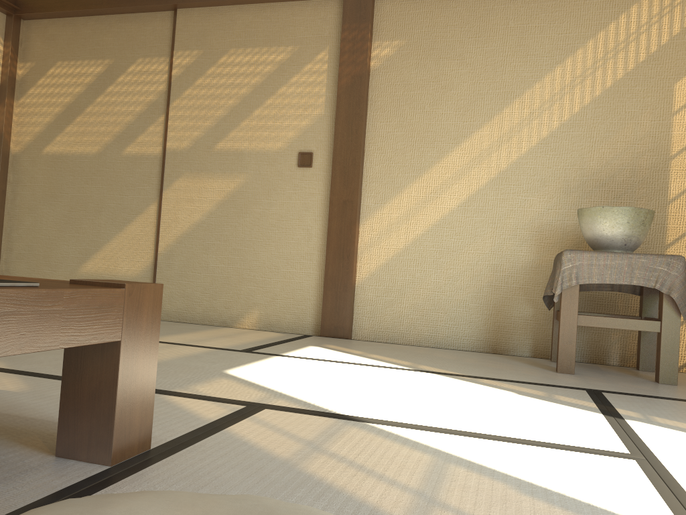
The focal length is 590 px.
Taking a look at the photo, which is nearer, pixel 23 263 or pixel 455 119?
pixel 455 119

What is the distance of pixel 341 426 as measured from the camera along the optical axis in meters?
1.56

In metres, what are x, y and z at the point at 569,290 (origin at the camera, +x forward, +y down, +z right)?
(2.84, 0.16, 1.08)

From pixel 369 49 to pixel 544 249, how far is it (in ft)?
5.44

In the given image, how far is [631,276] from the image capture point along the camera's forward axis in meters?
2.76

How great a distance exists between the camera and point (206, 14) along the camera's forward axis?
13.8ft

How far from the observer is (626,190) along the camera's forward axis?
11.1 ft

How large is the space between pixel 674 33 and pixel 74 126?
161 inches

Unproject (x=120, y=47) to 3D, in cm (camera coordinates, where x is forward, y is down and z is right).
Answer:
(441, -155, -165)

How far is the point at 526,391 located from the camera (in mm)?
2276

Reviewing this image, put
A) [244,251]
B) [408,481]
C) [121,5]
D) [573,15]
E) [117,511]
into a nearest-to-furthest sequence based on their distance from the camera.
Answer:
[117,511] < [408,481] < [573,15] < [244,251] < [121,5]

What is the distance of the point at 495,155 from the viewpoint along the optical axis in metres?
3.60

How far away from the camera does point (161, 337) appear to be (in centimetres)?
314

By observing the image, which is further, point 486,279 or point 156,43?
point 156,43

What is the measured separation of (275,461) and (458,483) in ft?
1.23

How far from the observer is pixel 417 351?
3332 millimetres

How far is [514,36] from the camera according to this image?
361 centimetres

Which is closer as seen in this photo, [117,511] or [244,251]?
[117,511]

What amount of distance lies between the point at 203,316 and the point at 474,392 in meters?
2.41

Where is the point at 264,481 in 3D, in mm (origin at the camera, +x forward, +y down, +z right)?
(1109, 418, -147)

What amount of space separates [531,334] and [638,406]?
1.38 metres

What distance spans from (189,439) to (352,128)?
2.76 metres

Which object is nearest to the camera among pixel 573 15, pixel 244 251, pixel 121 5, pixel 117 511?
pixel 117 511
